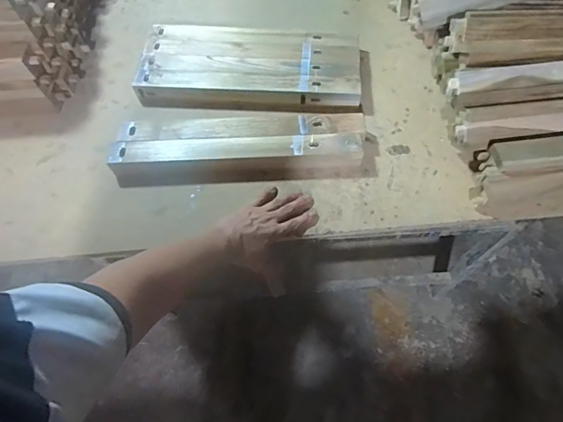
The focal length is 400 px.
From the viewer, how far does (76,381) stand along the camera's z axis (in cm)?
29.0

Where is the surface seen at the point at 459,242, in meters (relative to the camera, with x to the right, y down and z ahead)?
(0.679, 0.115, 1.491)

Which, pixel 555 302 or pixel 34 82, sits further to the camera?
pixel 555 302

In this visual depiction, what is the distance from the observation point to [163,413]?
1.317 meters

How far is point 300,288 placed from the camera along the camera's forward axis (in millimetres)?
1320

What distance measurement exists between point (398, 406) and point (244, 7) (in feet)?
4.090

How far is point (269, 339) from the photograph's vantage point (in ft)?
4.232

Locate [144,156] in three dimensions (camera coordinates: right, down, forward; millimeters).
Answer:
(-241, -99, 707)

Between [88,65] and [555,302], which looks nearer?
[88,65]

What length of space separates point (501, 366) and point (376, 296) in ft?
1.481

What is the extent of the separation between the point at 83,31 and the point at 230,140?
18.86 inches

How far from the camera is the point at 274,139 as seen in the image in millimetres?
706

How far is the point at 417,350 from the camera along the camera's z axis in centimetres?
134.6

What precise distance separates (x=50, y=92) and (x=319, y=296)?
0.959m

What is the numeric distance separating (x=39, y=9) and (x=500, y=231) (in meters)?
1.048

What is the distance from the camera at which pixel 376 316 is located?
1.393 metres

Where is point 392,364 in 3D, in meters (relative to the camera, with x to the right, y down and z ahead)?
(0.370, 0.501, 1.336)

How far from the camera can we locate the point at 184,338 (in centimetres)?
141.1

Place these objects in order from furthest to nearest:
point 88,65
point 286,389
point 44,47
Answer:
point 286,389
point 88,65
point 44,47

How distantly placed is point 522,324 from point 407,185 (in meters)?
1.004

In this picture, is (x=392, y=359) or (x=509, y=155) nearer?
(x=509, y=155)

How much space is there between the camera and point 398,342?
1359 mm

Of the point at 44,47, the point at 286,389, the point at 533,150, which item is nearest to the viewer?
the point at 533,150
